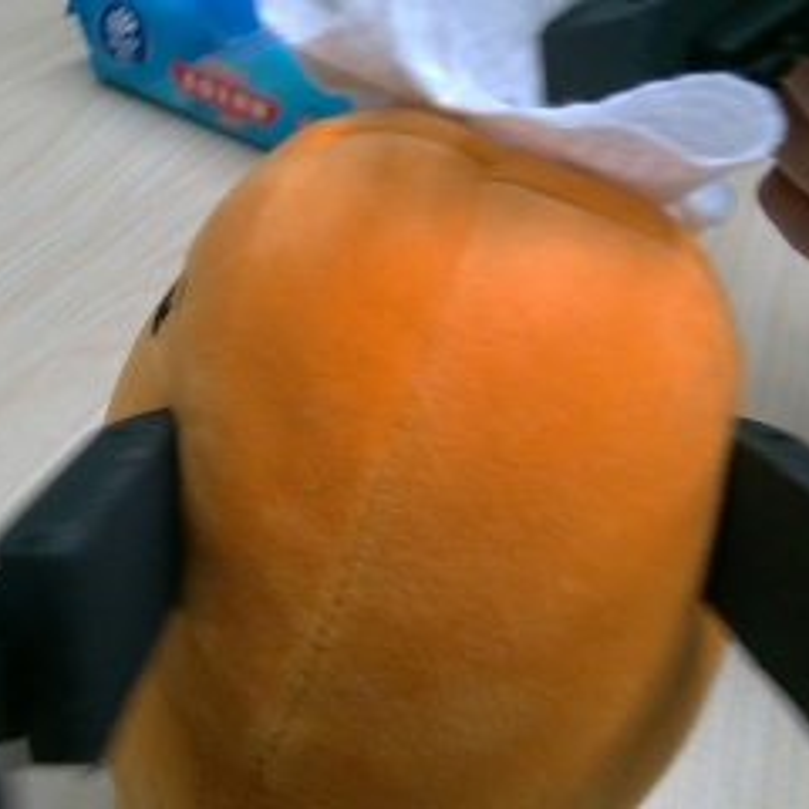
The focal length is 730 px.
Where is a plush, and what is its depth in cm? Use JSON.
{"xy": [433, 456], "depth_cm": 7.2}
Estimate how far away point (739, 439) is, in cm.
8.5
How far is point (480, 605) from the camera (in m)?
0.072
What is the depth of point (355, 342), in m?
0.075
